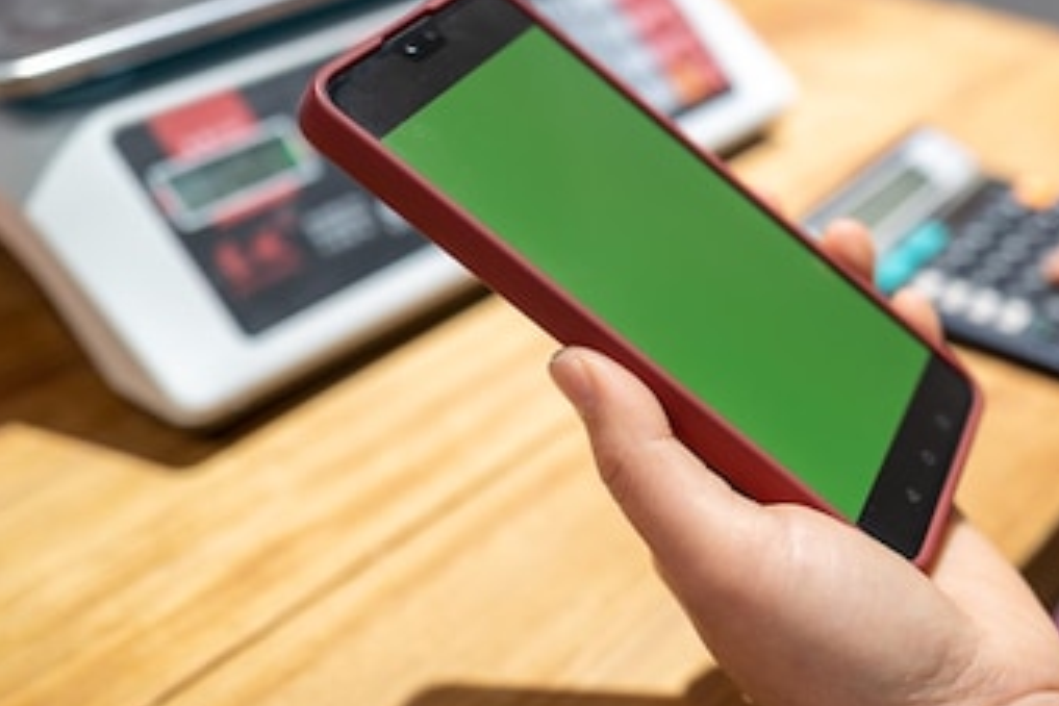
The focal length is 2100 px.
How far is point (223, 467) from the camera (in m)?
0.50
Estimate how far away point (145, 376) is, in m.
0.50
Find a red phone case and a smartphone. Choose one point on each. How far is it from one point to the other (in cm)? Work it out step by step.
Red phone case: at (551, 298), depth ~ 41.0 cm
Smartphone: at (651, 260), depth ~ 44.4 cm
Gap across the image ~ 1.9 cm
Depth gap = 44.4 - 41.0 = 3.4 cm
Straight-line distance = sqrt(gap across the image**2 + depth gap**2) = sqrt(1.9**2 + 3.4**2) = 3.9 cm
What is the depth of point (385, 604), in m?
0.47
